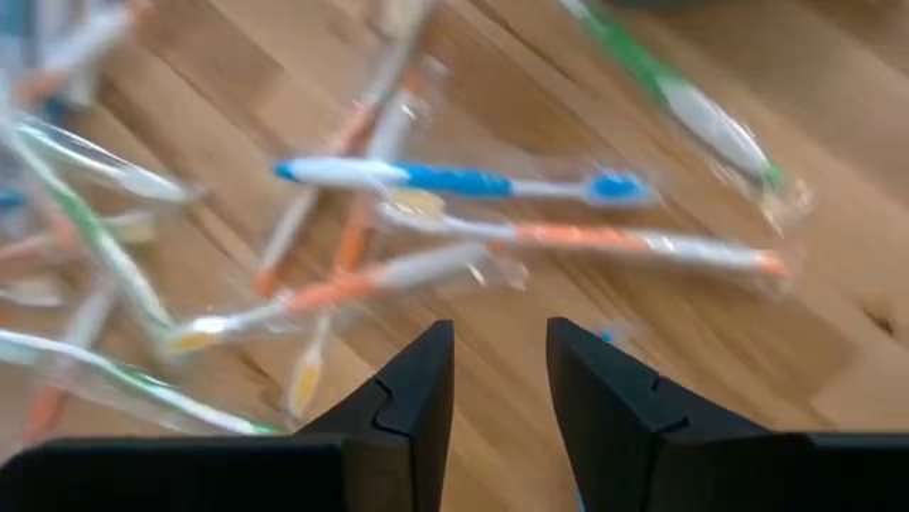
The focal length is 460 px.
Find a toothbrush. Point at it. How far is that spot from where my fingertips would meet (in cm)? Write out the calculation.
Where the fingertips would meet: pixel (509, 334), depth: about 10.9 cm
Toothbrush: pixel (617, 189), depth: about 21.6 cm
Forward = object depth - fingertip depth = 21.6 - 10.9 = 10.7 cm
Right of the fingertips: about 6.1 cm
Down from the fingertips: about -5.0 cm
Straight-line distance = sqrt(forward^2 + right^2 + down^2) = sqrt(10.7^2 + 6.1^2 + (-5.0)^2) = 13.3 cm
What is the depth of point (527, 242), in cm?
22.9
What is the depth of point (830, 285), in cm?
20.7
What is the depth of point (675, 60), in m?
0.217
